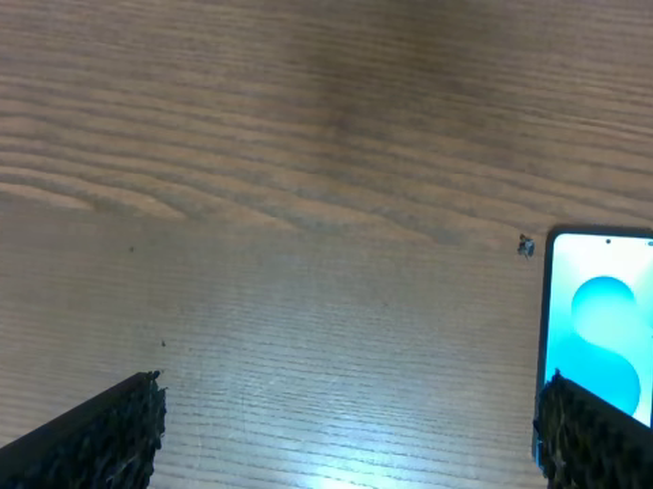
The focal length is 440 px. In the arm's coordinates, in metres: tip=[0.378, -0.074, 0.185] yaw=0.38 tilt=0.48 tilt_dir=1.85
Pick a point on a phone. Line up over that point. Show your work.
Phone: pixel (603, 260)
Spot straight below the gripper: (336, 304)
Gap right in the image ≈ 0.171 m
Gap up in the image ≈ 0.031 m
Image right, in the arm's axes = (cos(yaw), sin(yaw)) = (cos(0.38), sin(0.38)) = (0.929, 0.371)
Image up, in the arm's axes = (-sin(yaw), cos(yaw)) = (-0.371, 0.929)
Move = gap right * image right + gap up * image up = 0.171 * (0.929, 0.371) + 0.031 * (-0.371, 0.929) = (0.147, 0.092) m
Goal = tip + move = (0.378, -0.074) + (0.147, 0.092) = (0.525, 0.018) m
Length of the move = sqrt(0.147^2 + 0.092^2) = 0.173 m
Lined up before moving (within 0.02 m)? 0.173 >= 0.02, so no
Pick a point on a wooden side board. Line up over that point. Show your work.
Wooden side board: pixel (346, 357)
Spot straight below the gripper: (336, 304)
Gap right in the image ≈ 0.007 m
Gap up in the image ≈ -0.035 m
Image right, in the arm's axes = (cos(yaw), sin(yaw)) = (cos(0.38), sin(0.38)) = (0.929, 0.371)
Image up, in the arm's axes = (-sin(yaw), cos(yaw)) = (-0.371, 0.929)
Move = gap right * image right + gap up * image up = 0.007 * (0.929, 0.371) + (-0.035) * (-0.371, 0.929) = (0.019, -0.030) m
Goal = tip + move = (0.378, -0.074) + (0.019, -0.030) = (0.397, -0.104) m
Length of the move = sqrt(0.019^2 + (-0.030)^2) = 0.036 m
Lined up before moving (within 0.02 m)? 0.036 >= 0.02, so no
